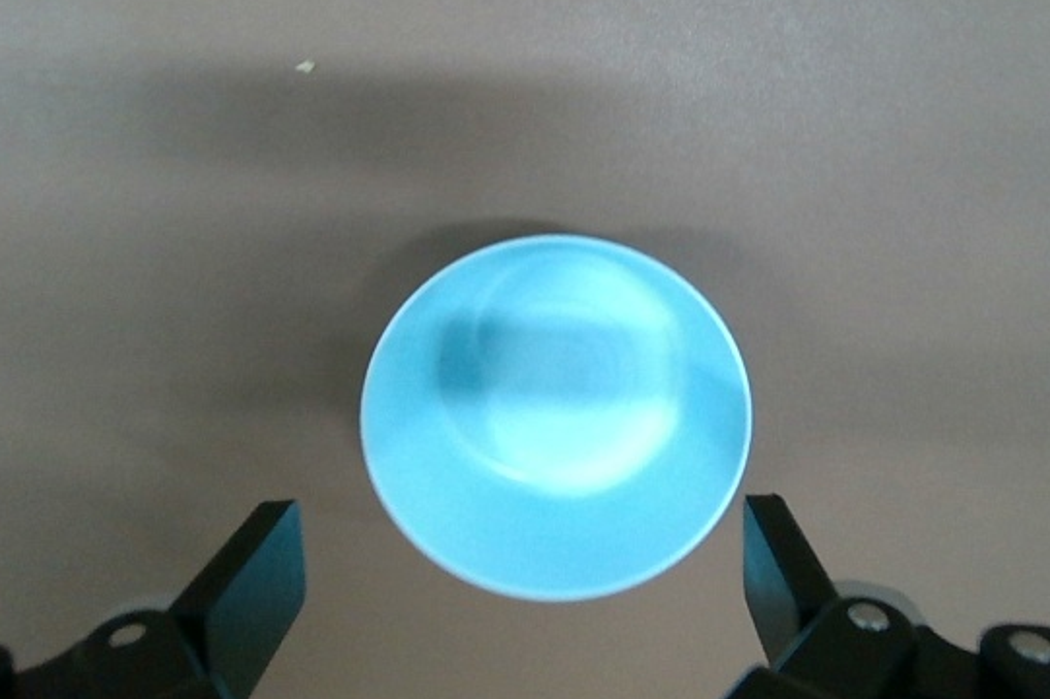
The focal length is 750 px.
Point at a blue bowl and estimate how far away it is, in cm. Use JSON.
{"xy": [557, 389], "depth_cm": 27.5}
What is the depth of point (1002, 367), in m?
0.28
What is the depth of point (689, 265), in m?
0.27
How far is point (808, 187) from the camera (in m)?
0.26
